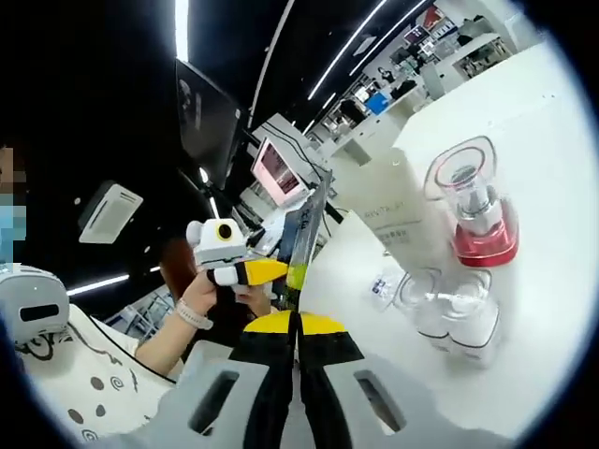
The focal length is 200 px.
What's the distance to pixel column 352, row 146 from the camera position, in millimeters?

3268

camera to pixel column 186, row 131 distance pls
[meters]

0.723

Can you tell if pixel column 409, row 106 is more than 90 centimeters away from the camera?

yes

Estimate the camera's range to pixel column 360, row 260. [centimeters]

38.0

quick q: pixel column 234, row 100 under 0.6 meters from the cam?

yes

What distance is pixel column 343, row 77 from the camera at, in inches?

165.5

